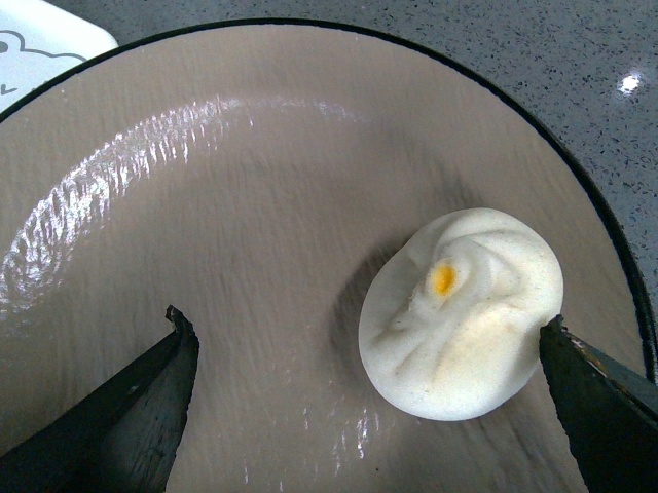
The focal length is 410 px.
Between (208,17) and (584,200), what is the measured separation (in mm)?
233

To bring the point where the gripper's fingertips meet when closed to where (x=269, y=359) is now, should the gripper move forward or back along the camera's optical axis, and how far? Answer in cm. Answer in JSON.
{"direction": "forward", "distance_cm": 2.4}

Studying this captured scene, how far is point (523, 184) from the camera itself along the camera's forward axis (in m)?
0.13

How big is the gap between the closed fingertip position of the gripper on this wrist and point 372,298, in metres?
0.02

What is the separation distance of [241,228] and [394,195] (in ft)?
0.18

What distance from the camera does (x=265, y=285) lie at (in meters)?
0.14

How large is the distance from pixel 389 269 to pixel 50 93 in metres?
0.14

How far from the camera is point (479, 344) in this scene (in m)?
0.10

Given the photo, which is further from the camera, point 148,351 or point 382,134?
point 382,134

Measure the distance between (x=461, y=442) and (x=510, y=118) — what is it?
0.10m

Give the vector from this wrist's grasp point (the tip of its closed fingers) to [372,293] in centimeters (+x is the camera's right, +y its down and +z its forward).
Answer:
(0.4, -1.0, 1.6)

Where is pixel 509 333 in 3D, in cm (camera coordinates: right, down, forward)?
(4.2, 1.9, 9.6)

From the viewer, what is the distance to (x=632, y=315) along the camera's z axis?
4.10 inches

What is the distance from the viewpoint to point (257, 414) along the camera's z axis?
118 mm

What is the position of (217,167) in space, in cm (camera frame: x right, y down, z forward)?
(-4.2, -3.2, 15.6)

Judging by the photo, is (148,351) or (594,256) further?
(594,256)

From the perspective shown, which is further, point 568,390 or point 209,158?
point 209,158

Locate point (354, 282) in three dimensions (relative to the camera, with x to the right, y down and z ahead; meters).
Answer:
(0.008, 0.010, 0.135)

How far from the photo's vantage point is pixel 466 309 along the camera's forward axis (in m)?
0.10

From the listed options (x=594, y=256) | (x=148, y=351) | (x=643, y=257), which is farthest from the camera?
(x=643, y=257)

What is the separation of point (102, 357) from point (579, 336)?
0.14 m

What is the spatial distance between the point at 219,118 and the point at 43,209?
2.73 inches

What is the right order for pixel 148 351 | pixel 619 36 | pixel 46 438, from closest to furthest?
pixel 46 438 → pixel 148 351 → pixel 619 36

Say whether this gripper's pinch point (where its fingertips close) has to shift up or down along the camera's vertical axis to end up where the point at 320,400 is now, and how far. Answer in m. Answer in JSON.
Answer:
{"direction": "down", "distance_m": 0.022}

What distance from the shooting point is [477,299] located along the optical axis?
9.6 centimetres

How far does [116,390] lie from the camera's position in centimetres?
7.3

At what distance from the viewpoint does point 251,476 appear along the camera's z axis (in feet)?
0.36
